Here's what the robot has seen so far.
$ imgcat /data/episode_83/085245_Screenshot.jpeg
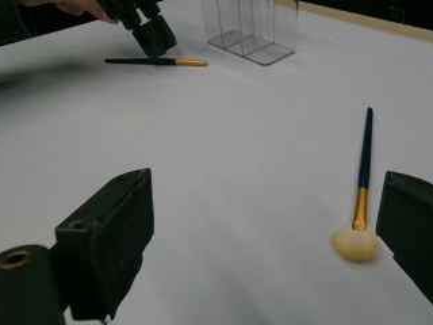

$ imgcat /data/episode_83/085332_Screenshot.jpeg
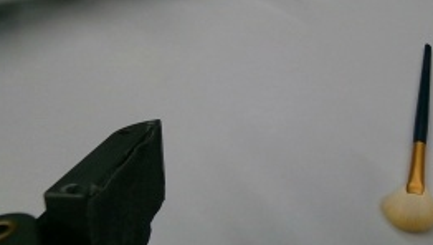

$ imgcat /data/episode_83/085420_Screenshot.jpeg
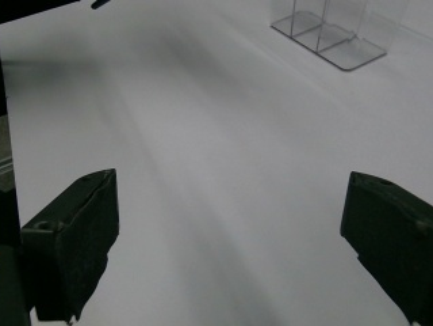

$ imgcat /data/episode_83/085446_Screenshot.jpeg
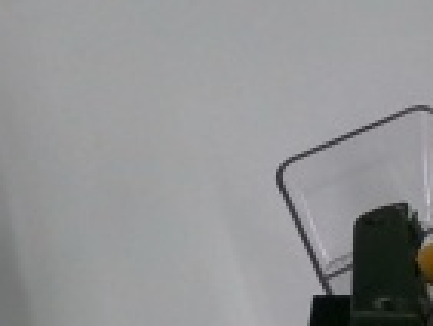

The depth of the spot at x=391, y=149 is 24.0 centimetres.
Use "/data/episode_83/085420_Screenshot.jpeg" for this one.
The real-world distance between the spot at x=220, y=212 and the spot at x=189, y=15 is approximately 31.0 centimetres.
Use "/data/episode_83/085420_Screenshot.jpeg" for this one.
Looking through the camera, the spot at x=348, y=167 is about 22.2 centimetres away.
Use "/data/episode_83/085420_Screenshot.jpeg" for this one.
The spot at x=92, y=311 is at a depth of 17.3 centimetres.
